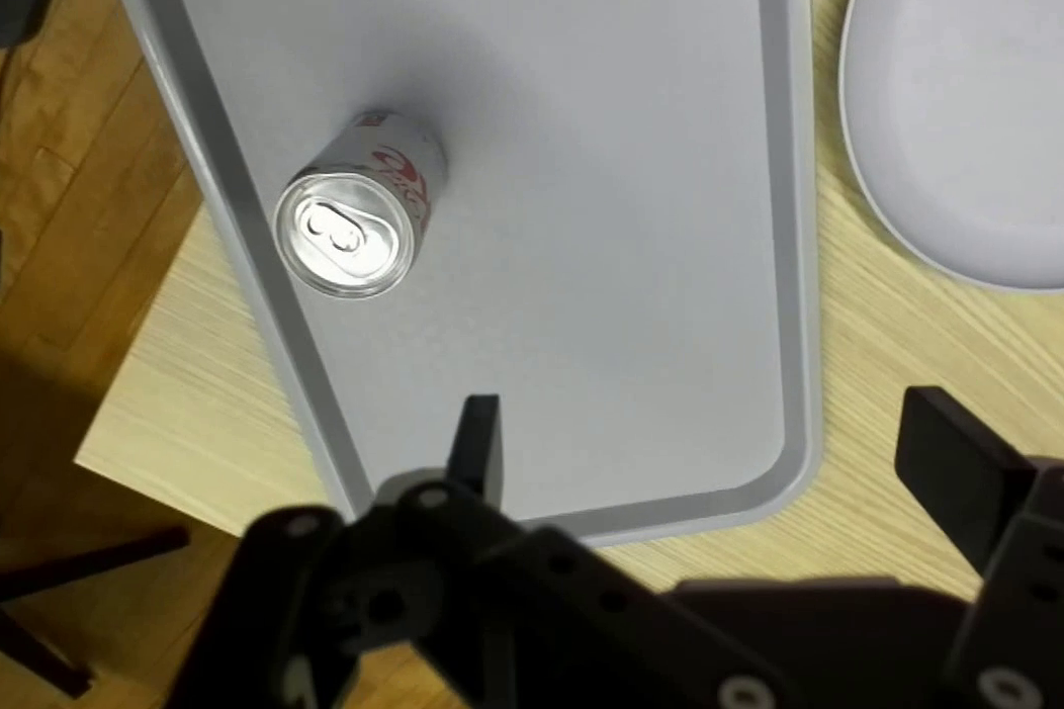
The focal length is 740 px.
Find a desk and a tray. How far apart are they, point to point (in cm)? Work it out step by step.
Desk: pixel (190, 354), depth ~ 43.2 cm
Tray: pixel (606, 285), depth ~ 41.4 cm
Gap across the image ~ 24.5 cm
Depth gap = 43.2 - 41.4 = 1.8 cm
Straight-line distance = sqrt(gap across the image**2 + depth gap**2) = sqrt(24.5**2 + 1.8**2) = 24.6 cm
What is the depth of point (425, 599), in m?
0.107
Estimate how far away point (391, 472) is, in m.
0.472
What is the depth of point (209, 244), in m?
0.401
